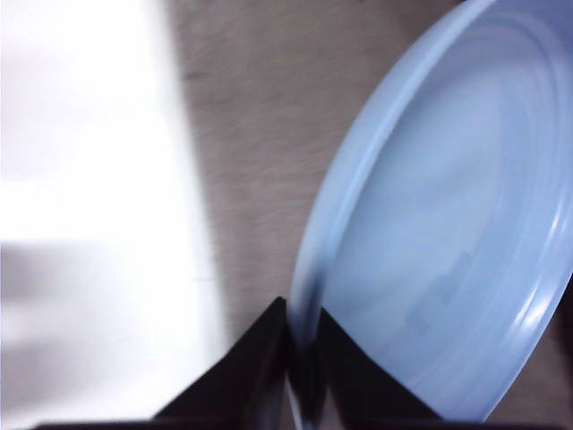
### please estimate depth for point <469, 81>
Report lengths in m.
Approx. 0.140m

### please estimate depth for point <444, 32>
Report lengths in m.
Approx. 0.096m

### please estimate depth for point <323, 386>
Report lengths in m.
Approx. 0.085m

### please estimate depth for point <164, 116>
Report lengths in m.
Approx. 0.243m

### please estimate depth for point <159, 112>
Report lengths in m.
Approx. 0.242m

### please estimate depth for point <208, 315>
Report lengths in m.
Approx. 0.234m

